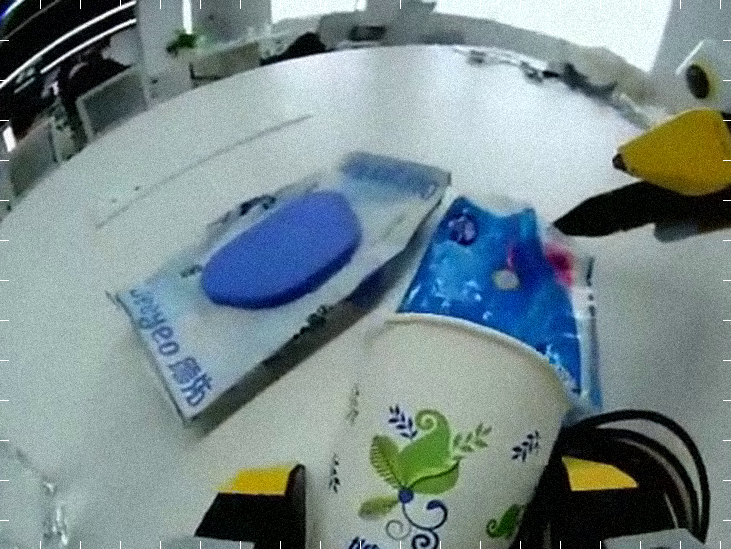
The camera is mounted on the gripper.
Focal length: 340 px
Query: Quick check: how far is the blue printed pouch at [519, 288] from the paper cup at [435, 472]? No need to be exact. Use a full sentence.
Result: The direct distance between the blue printed pouch at [519, 288] and the paper cup at [435, 472] works out to 5 inches.
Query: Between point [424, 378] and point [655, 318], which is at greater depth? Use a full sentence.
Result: Between point [424, 378] and point [655, 318], the more distant from the lens is point [655, 318].
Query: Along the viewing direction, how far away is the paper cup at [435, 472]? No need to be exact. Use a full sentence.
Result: The paper cup at [435, 472] is at a depth of 3 inches.
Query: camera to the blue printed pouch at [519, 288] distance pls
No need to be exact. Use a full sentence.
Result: From the viewpoint of this photo, the blue printed pouch at [519, 288] is 6 inches away.
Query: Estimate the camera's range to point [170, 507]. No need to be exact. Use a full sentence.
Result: As far as I can tell, point [170, 507] is 4 inches from the camera.
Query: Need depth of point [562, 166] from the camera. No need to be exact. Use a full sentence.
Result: Point [562, 166] appears at a camera distance of 12 inches.
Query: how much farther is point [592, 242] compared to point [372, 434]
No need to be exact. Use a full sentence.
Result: The depth gap between point [372, 434] and the farther point [592, 242] is 5 inches.
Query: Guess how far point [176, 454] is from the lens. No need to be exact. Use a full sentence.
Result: The distance from the camera to point [176, 454] comes out to 5 inches.
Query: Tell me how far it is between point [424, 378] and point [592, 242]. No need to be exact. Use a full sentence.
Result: The straight-line distance between point [424, 378] and point [592, 242] is 8 inches.
